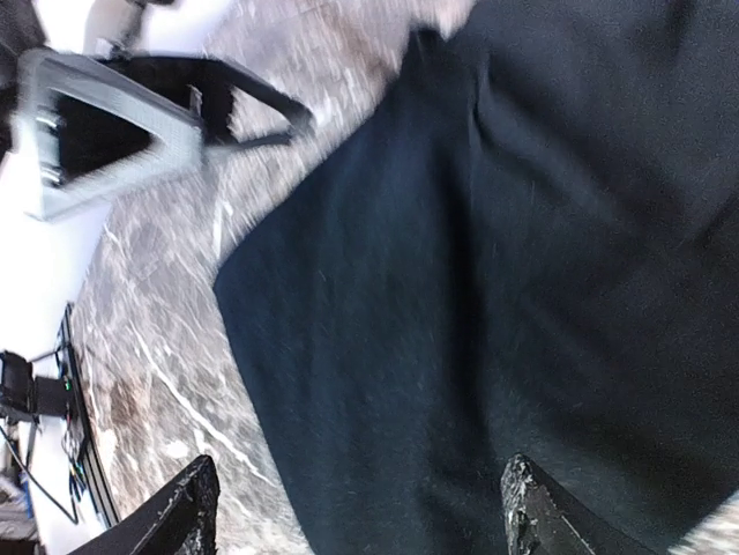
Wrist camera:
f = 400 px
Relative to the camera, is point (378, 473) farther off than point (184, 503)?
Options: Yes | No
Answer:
Yes
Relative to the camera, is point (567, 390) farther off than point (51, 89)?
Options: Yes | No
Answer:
Yes
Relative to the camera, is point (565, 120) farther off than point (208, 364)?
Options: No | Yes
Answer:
No
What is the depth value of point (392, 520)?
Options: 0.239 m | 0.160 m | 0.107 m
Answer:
0.160 m
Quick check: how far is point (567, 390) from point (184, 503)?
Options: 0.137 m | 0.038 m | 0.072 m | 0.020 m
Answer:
0.137 m
